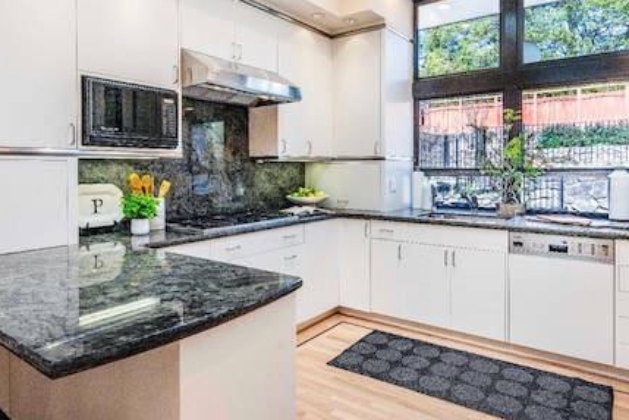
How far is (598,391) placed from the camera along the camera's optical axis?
8.43 ft

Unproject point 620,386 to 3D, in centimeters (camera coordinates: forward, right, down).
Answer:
(263, 182, 105)

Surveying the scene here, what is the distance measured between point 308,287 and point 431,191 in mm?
1428

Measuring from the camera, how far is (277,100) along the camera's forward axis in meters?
3.48

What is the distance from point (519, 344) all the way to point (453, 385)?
2.32 ft

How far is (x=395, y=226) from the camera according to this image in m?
3.56

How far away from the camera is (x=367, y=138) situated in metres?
3.90

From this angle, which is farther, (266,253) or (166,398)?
(266,253)

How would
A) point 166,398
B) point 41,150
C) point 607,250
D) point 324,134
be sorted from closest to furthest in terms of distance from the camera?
point 166,398 < point 41,150 < point 607,250 < point 324,134

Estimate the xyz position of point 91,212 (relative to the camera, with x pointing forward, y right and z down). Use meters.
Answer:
(2.67, -1.32, 0.01)

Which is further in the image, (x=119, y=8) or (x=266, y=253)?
(x=266, y=253)

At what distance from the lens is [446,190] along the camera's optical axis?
4.09 m

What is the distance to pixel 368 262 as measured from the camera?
146 inches

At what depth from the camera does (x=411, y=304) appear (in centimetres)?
350

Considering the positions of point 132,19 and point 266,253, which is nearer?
point 132,19

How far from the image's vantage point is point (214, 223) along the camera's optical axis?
3.06 m

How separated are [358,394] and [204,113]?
2.29 m

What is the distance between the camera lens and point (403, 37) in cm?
401

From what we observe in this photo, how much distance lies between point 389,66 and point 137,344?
3.40m

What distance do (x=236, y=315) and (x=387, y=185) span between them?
2.83 m

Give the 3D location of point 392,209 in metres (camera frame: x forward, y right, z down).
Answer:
(3.94, 0.70, -0.01)

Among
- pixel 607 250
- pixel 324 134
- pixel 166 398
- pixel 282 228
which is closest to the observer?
pixel 166 398

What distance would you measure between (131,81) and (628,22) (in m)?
3.49
